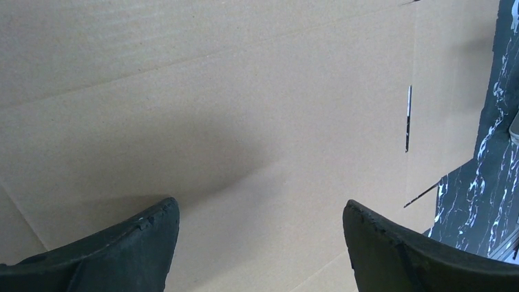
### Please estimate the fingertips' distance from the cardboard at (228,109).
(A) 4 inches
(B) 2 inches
B

